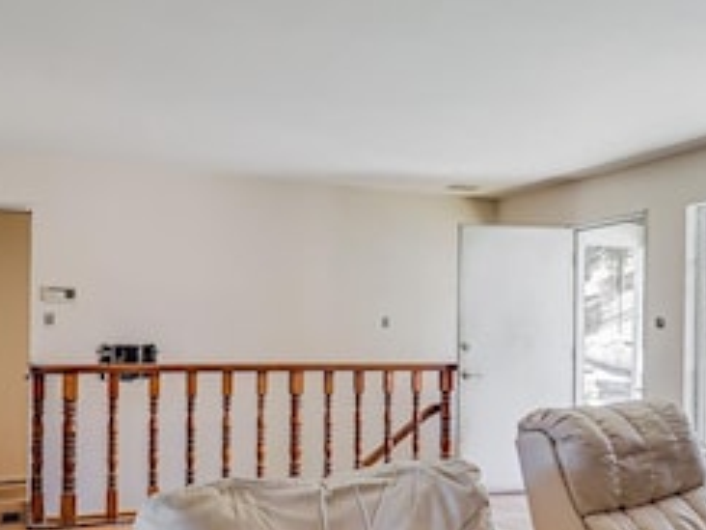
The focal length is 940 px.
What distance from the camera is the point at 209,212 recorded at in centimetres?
702

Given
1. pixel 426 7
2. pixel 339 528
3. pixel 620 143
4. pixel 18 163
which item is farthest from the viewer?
pixel 18 163

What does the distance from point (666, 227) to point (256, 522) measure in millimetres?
4410

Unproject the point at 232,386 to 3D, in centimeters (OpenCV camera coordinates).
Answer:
(-76, 81, 630)

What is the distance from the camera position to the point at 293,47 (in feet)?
12.7

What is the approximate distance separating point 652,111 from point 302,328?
136 inches

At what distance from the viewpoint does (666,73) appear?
393cm

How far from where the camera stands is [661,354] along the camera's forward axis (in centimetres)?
572

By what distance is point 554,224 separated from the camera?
7045mm

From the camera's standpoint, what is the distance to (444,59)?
3912 millimetres

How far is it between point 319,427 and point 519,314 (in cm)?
173

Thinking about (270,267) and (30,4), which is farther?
(270,267)

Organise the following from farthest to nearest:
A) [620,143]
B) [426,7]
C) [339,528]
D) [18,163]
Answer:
[18,163] > [620,143] > [426,7] > [339,528]

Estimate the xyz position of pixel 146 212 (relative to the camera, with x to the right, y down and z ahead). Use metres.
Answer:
(-1.40, -0.35, 6.87)

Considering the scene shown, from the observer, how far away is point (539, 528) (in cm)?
276

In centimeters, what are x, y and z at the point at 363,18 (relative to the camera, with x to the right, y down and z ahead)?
(5, -88, 347)

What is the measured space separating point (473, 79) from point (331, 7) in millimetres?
1028

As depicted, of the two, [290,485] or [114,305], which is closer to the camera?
[290,485]

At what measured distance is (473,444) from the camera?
6.54 meters

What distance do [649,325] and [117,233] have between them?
3.68m

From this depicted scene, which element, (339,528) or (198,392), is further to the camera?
(198,392)

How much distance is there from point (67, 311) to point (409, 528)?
5.00 metres

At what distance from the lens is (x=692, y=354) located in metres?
5.47
